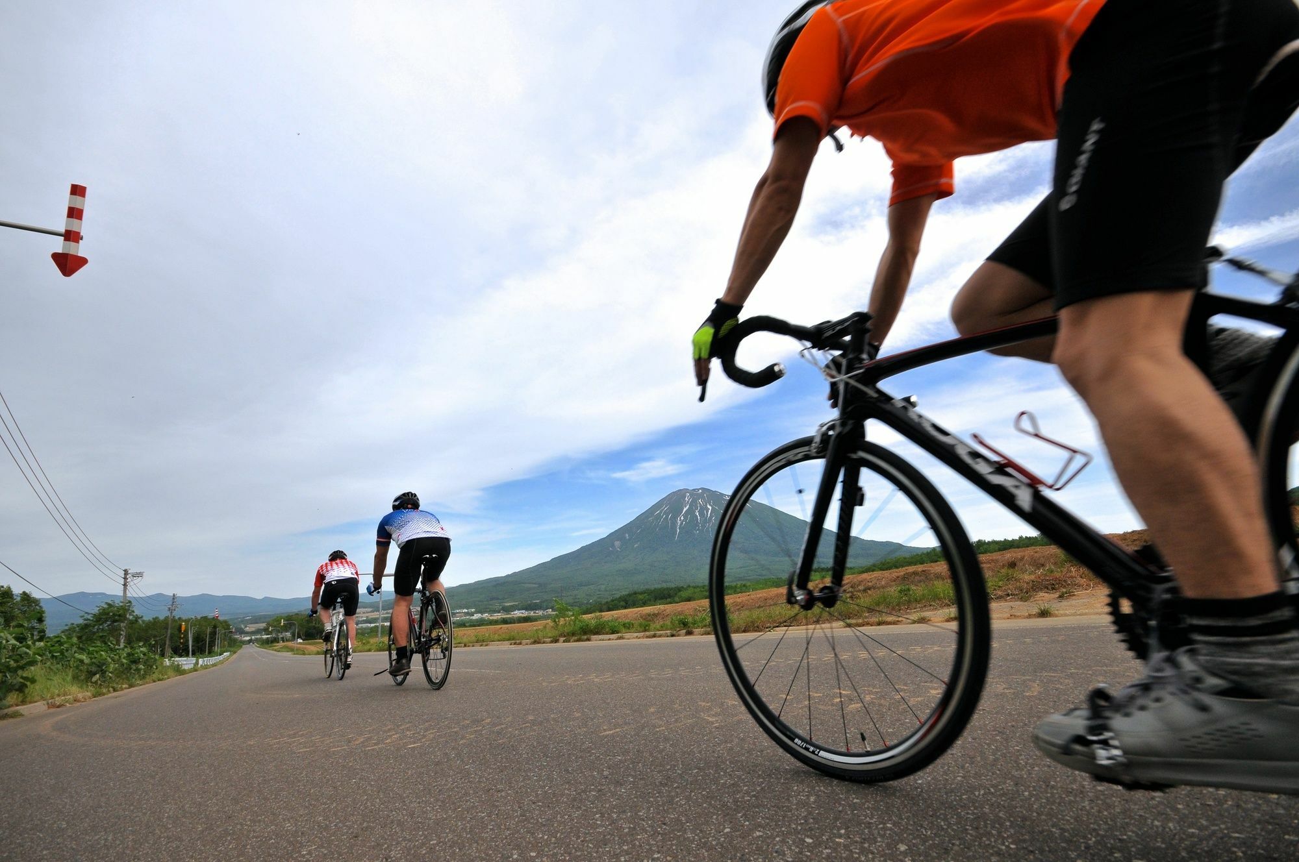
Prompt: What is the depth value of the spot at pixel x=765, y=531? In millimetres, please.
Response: roughly 1714 mm

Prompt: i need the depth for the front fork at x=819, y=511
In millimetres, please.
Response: roughly 1567 mm

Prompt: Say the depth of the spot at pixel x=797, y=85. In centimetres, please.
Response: roughly 132.5 cm

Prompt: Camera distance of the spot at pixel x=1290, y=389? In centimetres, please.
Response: roughly 108.5 cm

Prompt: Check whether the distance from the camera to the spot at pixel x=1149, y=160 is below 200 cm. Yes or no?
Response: yes

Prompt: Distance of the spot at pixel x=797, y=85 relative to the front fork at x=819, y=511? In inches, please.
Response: roughly 31.2 in

